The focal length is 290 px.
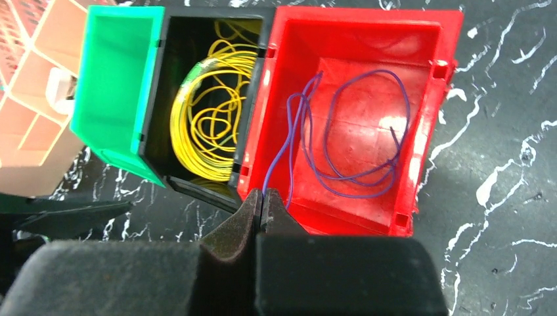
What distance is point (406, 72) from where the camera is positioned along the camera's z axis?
0.777 ft

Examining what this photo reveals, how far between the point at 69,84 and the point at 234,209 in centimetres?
29.8

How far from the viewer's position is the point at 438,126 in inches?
9.03

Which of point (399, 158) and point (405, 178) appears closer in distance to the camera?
point (405, 178)

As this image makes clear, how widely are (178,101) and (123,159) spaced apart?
119 mm

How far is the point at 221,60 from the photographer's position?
0.279 m

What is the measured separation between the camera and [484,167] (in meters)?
0.215

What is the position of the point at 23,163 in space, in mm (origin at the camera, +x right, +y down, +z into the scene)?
(-370, 4, 408)

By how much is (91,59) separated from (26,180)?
0.255 meters

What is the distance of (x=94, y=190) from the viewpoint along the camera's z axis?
0.435 metres

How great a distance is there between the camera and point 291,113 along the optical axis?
24.6cm

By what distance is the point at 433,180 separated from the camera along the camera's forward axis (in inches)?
9.07

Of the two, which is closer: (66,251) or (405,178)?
(66,251)

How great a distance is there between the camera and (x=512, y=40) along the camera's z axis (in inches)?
8.22

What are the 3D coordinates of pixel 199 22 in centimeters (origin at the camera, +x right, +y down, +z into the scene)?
(-7.2, -12.5, 25.5)

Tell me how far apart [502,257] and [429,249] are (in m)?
0.048

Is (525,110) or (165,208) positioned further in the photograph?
(165,208)
